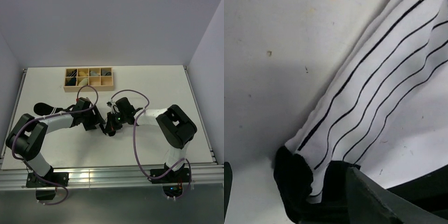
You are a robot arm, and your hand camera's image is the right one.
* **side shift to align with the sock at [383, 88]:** right by 0.063 m
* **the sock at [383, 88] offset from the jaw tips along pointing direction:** 0.065 m
